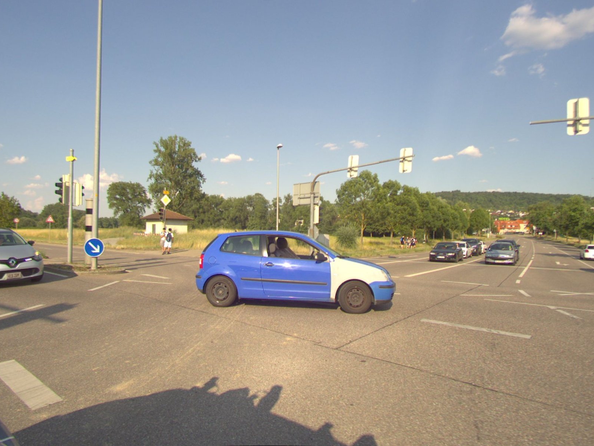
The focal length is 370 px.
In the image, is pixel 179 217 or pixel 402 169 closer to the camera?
pixel 402 169

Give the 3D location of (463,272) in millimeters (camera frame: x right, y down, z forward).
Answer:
(7592, 2185, 17608)

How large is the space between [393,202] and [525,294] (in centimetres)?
4095

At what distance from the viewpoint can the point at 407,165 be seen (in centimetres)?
2106

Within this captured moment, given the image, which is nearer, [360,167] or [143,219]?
[360,167]

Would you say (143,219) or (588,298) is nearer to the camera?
(588,298)

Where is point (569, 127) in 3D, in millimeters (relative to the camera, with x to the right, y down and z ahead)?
(10371, -3561, 14938)

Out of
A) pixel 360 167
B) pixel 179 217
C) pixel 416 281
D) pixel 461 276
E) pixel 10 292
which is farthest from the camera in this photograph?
pixel 179 217

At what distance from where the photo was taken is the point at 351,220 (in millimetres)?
40356

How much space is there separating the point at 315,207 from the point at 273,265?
745 inches

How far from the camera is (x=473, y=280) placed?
44.8 feet

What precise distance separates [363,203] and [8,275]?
120 feet

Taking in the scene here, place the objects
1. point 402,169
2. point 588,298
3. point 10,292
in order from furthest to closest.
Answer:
1. point 402,169
2. point 588,298
3. point 10,292

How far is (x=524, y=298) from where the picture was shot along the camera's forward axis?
9.16 m

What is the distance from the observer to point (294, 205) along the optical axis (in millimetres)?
26717

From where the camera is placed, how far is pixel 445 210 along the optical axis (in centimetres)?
6694

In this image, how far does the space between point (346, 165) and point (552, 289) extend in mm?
13932

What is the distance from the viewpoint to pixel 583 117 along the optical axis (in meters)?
14.5

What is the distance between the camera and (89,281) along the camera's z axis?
9.76 metres

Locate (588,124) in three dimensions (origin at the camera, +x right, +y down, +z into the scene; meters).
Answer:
(10.86, -3.58, 14.62)

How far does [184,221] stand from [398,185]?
3384cm

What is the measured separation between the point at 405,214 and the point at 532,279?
1363 inches

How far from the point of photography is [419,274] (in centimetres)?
1556
